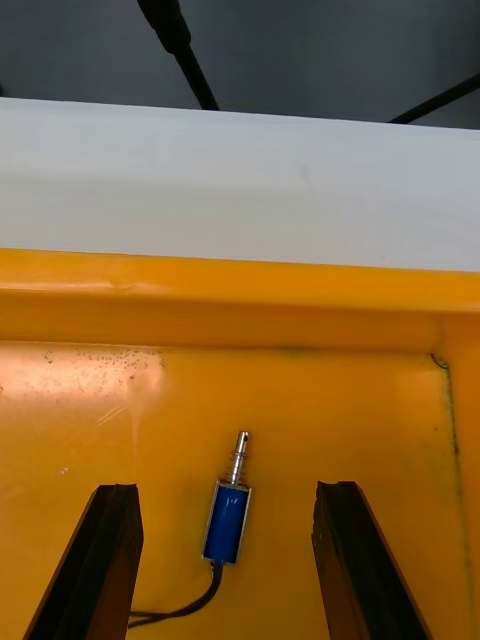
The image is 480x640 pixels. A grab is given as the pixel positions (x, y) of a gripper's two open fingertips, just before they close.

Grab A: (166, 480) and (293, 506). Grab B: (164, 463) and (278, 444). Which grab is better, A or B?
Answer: A

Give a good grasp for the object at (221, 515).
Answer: [[188, 483], [273, 503]]

